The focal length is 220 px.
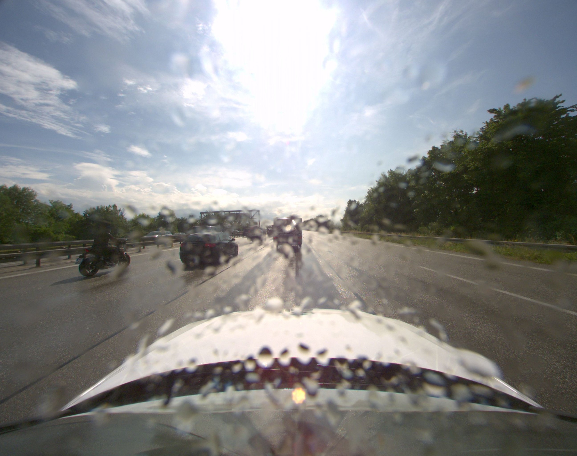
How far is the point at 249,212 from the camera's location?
75.4 m

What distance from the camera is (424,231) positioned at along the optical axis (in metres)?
22.8

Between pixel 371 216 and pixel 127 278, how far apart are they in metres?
41.6

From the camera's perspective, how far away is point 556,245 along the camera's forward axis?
29.1ft

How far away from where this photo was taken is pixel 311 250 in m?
14.9

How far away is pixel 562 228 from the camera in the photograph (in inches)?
421

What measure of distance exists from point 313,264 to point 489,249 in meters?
9.91

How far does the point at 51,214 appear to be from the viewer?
40934 millimetres

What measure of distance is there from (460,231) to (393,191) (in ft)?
43.6

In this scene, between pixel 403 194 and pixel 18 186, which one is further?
pixel 18 186

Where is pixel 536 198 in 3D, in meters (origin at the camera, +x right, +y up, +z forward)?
(13.88, 1.57, 12.29)

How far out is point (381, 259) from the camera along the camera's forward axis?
33.0ft

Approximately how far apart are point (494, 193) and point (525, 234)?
11.7 feet

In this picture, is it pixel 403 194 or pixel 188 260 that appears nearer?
pixel 188 260

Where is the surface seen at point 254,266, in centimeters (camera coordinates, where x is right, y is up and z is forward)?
(-157, -159, 882)

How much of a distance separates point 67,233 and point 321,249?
43.5 m

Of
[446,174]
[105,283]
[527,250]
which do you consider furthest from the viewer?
[446,174]

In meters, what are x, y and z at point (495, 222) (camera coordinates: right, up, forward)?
(15.41, 0.35, 16.35)

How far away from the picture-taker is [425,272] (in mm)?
7069

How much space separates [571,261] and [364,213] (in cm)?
3753

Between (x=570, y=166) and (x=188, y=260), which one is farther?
(x=570, y=166)

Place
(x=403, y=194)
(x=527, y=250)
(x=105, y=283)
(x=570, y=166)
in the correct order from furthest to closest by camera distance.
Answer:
(x=403, y=194)
(x=570, y=166)
(x=527, y=250)
(x=105, y=283)

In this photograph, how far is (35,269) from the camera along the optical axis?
8960 mm
